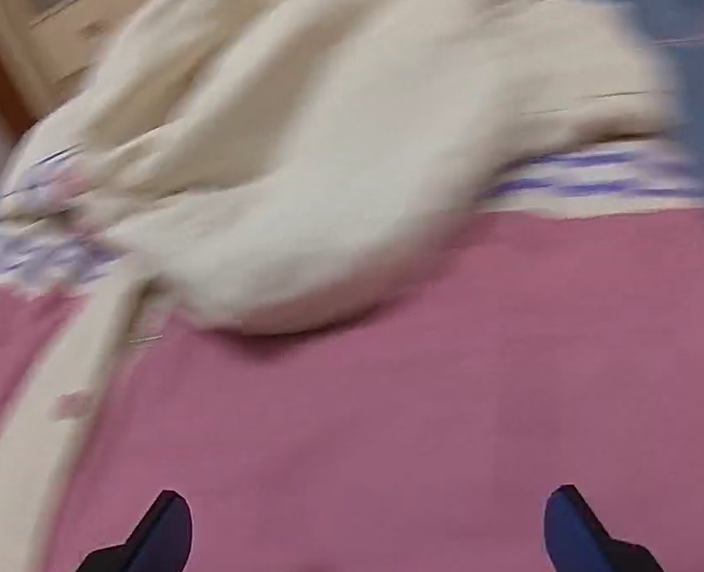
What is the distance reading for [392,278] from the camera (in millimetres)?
240

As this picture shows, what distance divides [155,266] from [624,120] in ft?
0.896

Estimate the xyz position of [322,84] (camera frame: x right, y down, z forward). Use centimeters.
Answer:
(-1.9, -13.0, 31.9)

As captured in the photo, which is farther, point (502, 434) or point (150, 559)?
point (502, 434)

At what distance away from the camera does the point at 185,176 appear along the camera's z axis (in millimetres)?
305

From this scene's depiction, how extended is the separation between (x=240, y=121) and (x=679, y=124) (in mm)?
302

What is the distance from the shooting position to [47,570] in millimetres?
182

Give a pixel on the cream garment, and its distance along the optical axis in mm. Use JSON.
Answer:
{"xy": [310, 144], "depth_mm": 298}

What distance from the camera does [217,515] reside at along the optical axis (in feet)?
0.597

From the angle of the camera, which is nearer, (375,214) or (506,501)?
(506,501)

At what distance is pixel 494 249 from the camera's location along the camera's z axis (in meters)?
0.246

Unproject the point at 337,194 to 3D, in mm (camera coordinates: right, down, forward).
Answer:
(-8, -48, 269)

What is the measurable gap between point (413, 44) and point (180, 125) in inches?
6.15

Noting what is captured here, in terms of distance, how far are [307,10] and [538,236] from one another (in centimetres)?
22.7

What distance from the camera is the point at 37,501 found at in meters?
0.211

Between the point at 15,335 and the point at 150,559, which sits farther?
the point at 15,335

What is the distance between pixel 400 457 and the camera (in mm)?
181

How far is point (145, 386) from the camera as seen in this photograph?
0.250m
